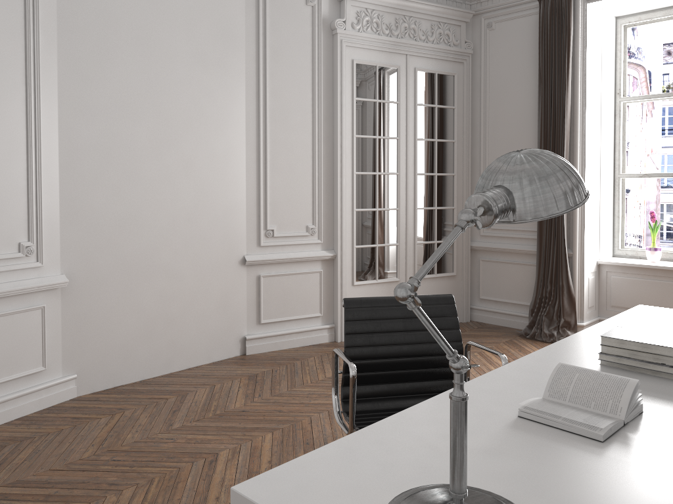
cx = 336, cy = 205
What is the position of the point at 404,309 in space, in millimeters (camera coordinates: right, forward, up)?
(277, 2362, -426)

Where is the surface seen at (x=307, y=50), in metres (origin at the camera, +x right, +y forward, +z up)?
(-0.25, 5.02, 1.33)

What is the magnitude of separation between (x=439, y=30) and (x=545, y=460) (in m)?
4.91

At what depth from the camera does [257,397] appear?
150 inches

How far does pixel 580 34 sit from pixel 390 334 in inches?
158

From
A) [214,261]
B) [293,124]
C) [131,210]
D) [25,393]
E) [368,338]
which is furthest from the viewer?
[293,124]

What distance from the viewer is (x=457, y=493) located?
3.34 feet

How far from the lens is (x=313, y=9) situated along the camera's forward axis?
16.5 ft

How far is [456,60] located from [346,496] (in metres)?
5.17

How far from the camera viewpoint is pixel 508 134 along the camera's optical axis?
5.70m

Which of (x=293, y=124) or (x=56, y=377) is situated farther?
(x=293, y=124)

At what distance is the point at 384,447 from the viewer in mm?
1384

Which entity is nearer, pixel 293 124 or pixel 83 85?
pixel 83 85

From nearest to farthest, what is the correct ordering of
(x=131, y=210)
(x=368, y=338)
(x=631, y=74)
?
(x=368, y=338), (x=131, y=210), (x=631, y=74)

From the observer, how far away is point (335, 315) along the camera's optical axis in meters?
5.18

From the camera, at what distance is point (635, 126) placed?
8030 mm

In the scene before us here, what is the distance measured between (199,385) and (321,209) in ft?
5.96

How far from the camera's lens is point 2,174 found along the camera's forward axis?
3.38 meters

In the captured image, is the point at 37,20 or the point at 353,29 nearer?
the point at 37,20

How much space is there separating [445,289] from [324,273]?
4.49 feet

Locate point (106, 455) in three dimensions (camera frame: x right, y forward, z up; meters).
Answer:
(-1.17, 2.97, -1.28)

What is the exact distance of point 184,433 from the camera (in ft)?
10.6

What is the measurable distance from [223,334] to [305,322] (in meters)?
0.77
